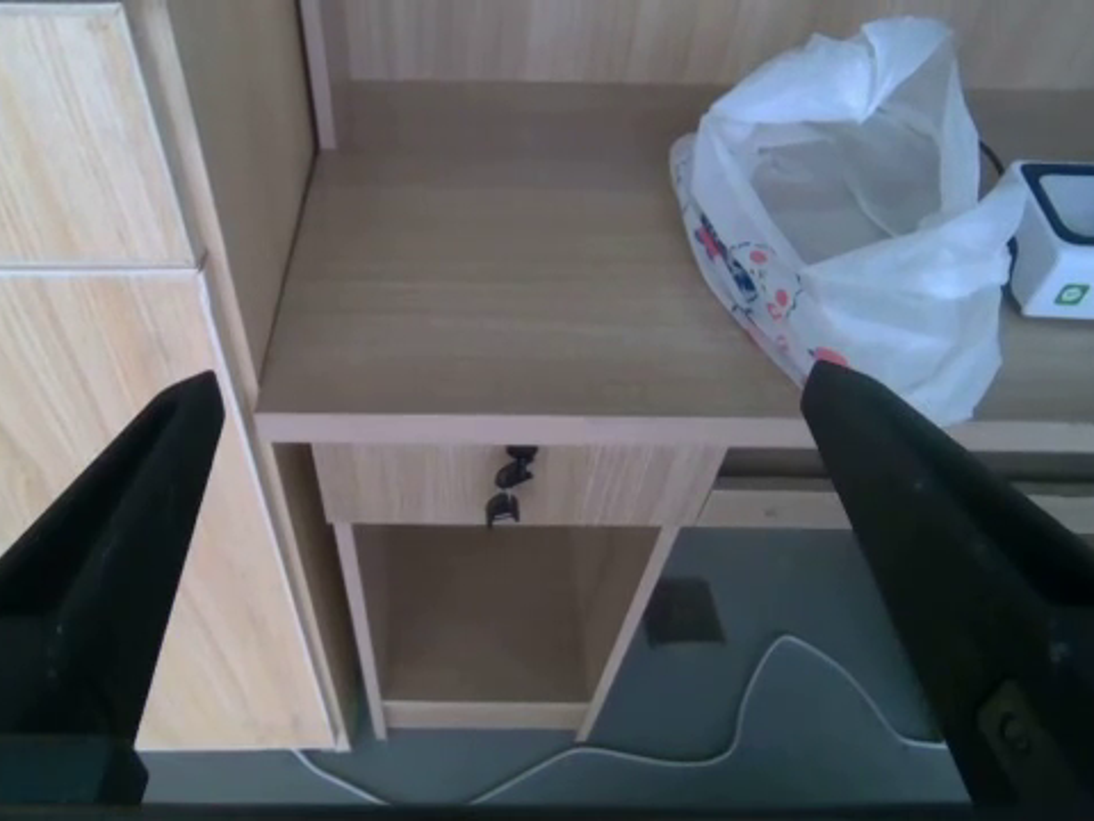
Quick check: the bag wider than 30 centimetres?

no

How far away does the bag sit from the point where this was shot? [cm]

The distance from the camera to the bag comes out to 61.3 centimetres.

